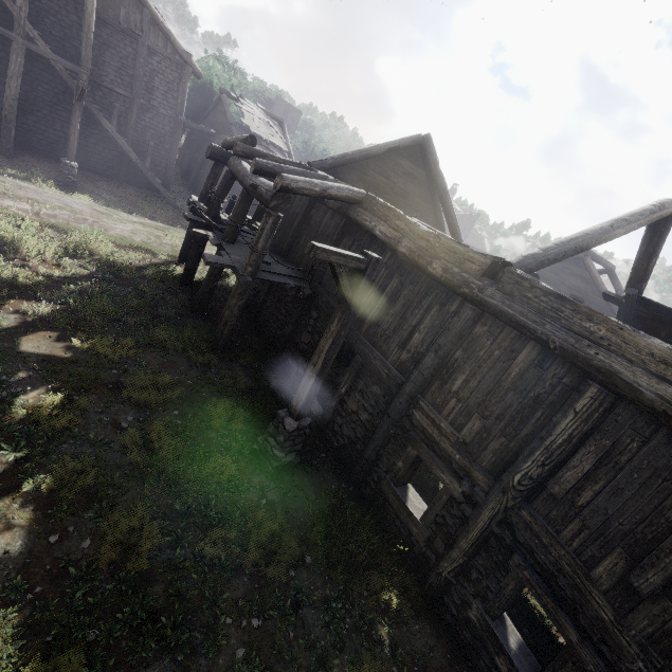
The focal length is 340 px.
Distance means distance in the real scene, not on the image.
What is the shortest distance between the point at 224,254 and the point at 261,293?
10.3 feet

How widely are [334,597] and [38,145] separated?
25401 mm

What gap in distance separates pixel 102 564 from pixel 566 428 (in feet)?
21.4

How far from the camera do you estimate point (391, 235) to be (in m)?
8.12

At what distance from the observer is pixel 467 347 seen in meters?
6.28

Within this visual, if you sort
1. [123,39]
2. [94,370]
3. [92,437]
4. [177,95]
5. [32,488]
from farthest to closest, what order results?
1. [177,95]
2. [123,39]
3. [94,370]
4. [92,437]
5. [32,488]

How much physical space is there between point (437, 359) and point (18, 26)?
22.4 metres

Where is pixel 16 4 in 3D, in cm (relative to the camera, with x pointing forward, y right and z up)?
(1437, -1356, 1407)

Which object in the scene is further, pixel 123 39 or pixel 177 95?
pixel 177 95

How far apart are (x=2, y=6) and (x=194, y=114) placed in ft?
46.0

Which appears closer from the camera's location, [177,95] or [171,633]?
[171,633]

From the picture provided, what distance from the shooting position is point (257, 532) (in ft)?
18.8

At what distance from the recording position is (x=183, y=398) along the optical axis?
7862 mm

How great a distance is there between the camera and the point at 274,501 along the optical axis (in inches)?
255

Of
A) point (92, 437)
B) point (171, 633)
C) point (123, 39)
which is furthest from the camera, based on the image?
point (123, 39)

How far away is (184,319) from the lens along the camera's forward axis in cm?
1098

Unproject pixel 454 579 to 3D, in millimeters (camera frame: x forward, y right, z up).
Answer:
(5743, 2011, -4121)

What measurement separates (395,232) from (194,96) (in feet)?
96.0

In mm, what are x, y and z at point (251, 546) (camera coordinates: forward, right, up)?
(5350, -1333, -3317)

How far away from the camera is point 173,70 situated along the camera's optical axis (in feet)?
66.0

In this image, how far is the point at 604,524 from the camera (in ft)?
14.6

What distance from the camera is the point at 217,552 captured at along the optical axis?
519 cm

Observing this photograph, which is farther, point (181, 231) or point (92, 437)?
point (181, 231)
